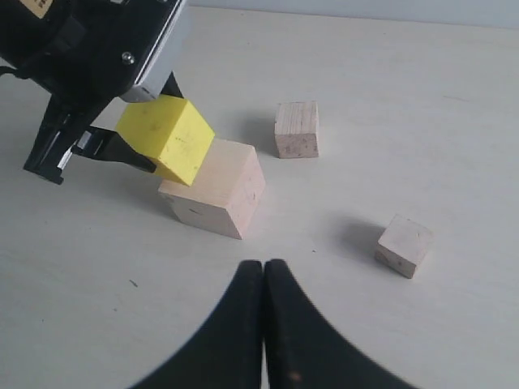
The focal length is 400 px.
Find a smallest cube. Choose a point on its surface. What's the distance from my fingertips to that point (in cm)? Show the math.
Where the fingertips would meet: pixel (263, 290), depth ≈ 12.0 cm
Smallest cube: pixel (406, 241), depth ≈ 37.9 cm
Ahead = object depth − fingertip depth = 37.9 − 12.0 = 25.9 cm
Right of the fingertips ≈ 13.9 cm
Down from the fingertips ≈ 2.5 cm
Distance = √(ahead² + right² + down²) = √(25.9² + 13.9² + 2.5²) = 29.5 cm
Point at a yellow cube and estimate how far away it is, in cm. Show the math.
Location: (165, 129)
Edges: (147, 156), (196, 110)
Size in the image = √((196 − 147)² + (156 − 110)²) = 67 px
True size ≈ 5.7 cm
Distance from the camera = focal length × true size / size in the image = 400 × 5.7 / 67 = 34.0 cm
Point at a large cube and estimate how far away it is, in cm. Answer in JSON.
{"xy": [219, 204], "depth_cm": 39.4}
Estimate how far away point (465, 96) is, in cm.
50.7
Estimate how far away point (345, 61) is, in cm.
58.1
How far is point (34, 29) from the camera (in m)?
0.237
